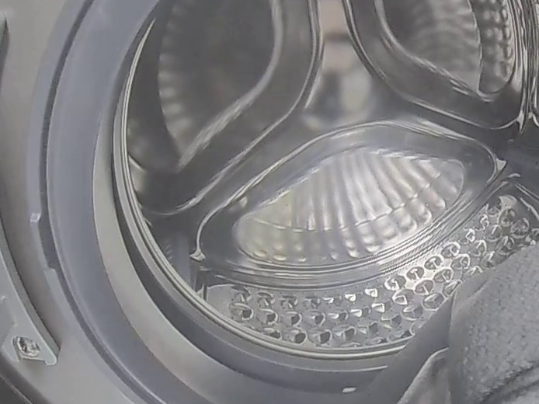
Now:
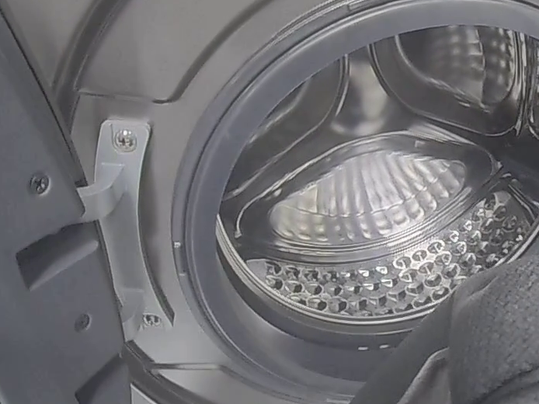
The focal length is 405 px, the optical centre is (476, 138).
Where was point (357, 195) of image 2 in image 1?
[339, 204]
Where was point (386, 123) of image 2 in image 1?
[369, 115]
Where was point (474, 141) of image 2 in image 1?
[473, 136]
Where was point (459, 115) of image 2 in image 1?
[454, 104]
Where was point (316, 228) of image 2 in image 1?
[293, 247]
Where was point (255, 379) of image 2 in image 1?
out of view
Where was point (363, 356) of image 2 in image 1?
[348, 400]
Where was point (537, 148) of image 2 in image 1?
out of view
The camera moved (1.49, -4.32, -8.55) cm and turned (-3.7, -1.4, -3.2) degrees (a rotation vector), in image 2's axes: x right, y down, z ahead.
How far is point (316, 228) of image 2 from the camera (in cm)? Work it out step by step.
In image 1: (293, 247)
Lens distortion: too large to triangulate
Estimated depth ~ 52.8 cm
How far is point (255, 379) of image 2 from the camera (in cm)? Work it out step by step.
In image 1: out of view, so can't triangulate
Estimated depth ~ 23.3 cm
